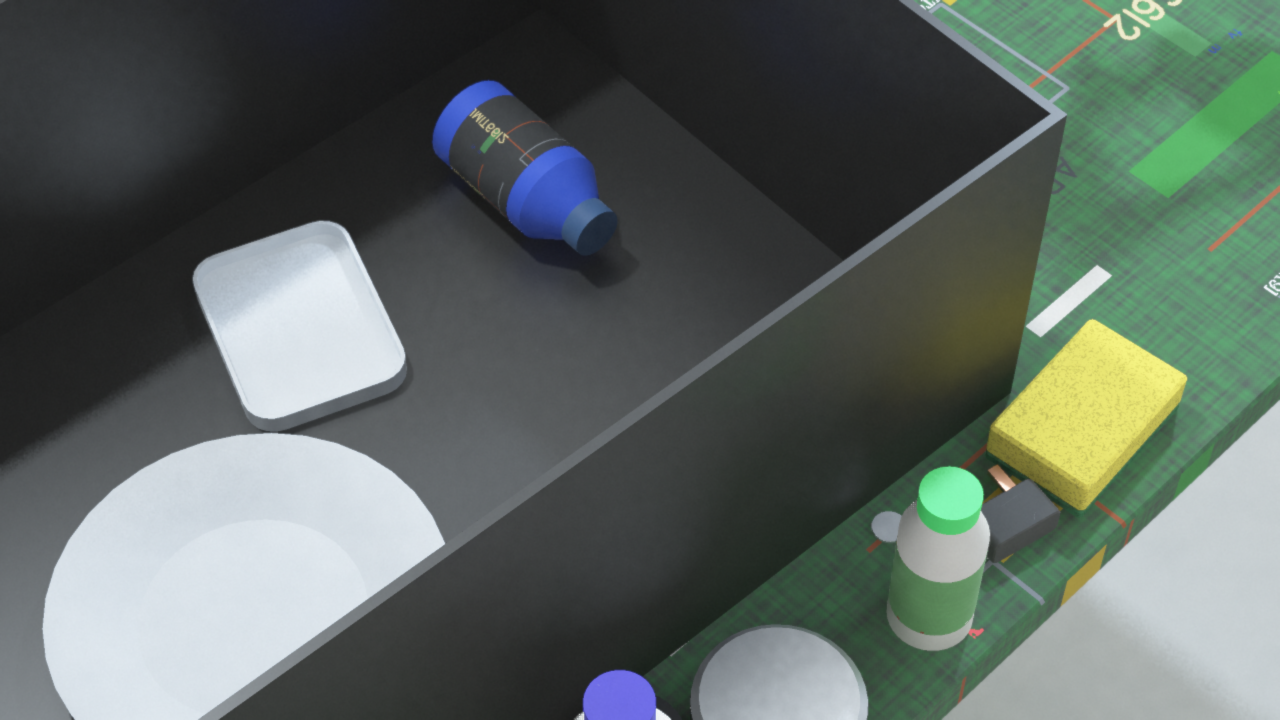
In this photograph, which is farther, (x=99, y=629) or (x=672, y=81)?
(x=672, y=81)

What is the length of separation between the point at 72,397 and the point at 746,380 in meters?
0.425

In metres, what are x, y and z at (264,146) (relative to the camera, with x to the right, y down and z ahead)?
(-0.217, -0.123, 1.325)

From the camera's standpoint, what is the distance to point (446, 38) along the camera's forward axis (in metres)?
1.378

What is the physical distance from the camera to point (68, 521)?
1.199 meters

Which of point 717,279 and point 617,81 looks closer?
point 717,279

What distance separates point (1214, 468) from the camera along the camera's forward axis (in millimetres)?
2077

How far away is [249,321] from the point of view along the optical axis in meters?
1.274

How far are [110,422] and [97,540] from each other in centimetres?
8.8

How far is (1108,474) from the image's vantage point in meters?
1.191

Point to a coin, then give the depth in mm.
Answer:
(886, 526), 1193 mm

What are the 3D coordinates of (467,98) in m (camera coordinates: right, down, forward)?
(-0.098, -0.148, 1.303)

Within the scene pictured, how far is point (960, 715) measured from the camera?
1929 millimetres

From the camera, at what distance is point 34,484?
121.3 centimetres

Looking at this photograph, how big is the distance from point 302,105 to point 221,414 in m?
0.199

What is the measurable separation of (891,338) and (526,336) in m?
0.253

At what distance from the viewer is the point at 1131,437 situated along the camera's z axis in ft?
3.916

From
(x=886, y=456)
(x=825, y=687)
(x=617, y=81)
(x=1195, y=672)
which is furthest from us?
(x=1195, y=672)

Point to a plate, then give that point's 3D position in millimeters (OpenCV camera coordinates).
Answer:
(221, 571), at (-214, 108, 1175)
